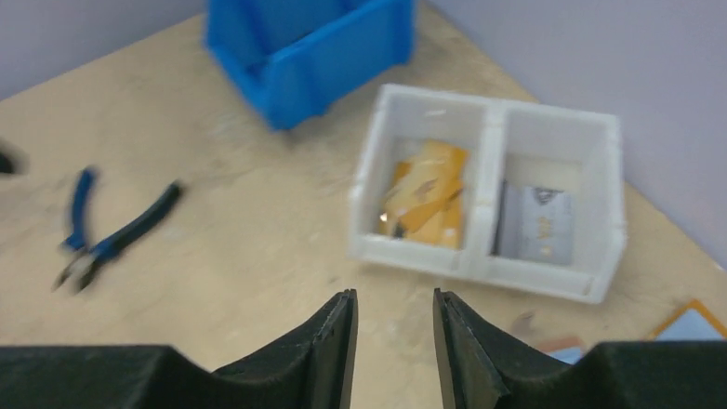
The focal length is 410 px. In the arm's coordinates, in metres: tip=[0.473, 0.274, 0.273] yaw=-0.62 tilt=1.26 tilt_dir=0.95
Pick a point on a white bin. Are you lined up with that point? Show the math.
White bin: pixel (537, 145)
Spot straight below the gripper: (402, 387)
Error right in the picture ≈ 0.156 m
Error up in the picture ≈ 0.241 m
Picture right, in the arm's axes = (cos(yaw), sin(yaw)) = (cos(-0.62), sin(-0.62)) = (0.814, -0.581)
Picture up, in the arm's axes = (-sin(yaw), cos(yaw)) = (0.581, 0.814)
Move = error right * picture right + error up * picture up = 0.156 * (0.814, -0.581) + 0.241 * (0.581, 0.814) = (0.267, 0.106) m
Goal = tip + move = (0.473, 0.274) + (0.267, 0.106) = (0.740, 0.380) m
Length of the move = sqrt(0.267^2 + 0.106^2) = 0.287 m
Lined up (within 0.02 m)? 0.287 >= 0.02, so no
